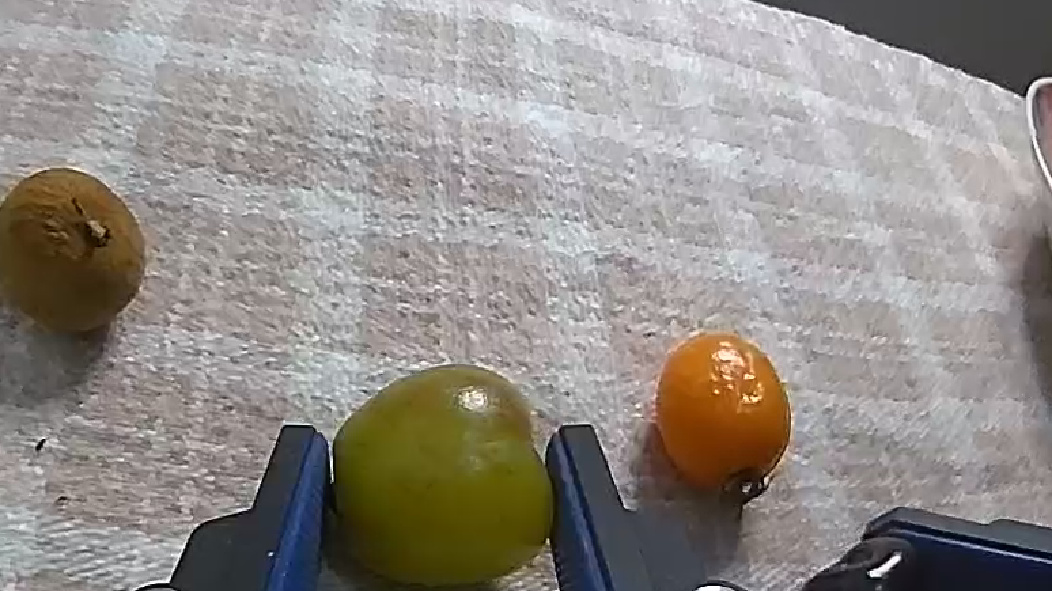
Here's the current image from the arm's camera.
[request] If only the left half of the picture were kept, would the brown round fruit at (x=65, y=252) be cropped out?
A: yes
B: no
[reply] B: no
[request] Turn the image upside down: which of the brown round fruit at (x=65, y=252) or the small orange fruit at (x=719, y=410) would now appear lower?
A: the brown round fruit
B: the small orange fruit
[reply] A: the brown round fruit
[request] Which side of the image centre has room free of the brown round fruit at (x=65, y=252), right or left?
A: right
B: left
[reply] A: right
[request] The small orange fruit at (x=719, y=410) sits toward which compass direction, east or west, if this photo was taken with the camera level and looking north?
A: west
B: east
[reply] B: east
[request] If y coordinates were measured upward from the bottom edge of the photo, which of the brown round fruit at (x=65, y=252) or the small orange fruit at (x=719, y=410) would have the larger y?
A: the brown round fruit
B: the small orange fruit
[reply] A: the brown round fruit
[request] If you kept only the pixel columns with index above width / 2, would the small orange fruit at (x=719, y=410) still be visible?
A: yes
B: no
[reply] A: yes
